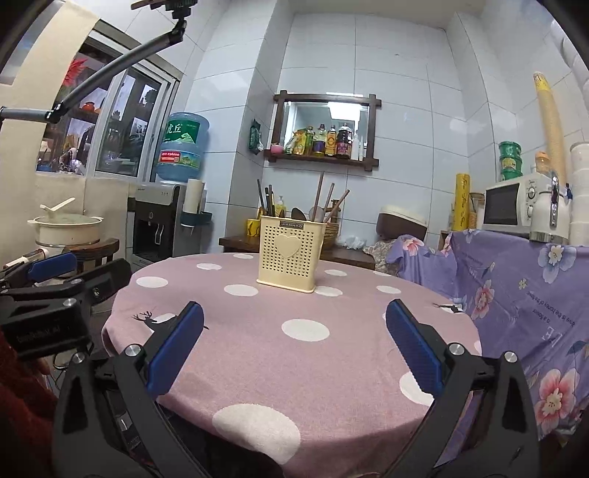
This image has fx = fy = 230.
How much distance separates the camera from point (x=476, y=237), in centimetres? around 82.1 cm
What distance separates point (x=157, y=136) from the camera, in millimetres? around 1110 mm
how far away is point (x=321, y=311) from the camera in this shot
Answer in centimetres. around 39.2 cm
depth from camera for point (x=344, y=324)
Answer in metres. around 0.344 m
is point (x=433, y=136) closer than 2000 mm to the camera yes
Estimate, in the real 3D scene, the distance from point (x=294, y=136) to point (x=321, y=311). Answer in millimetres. around 1326 mm
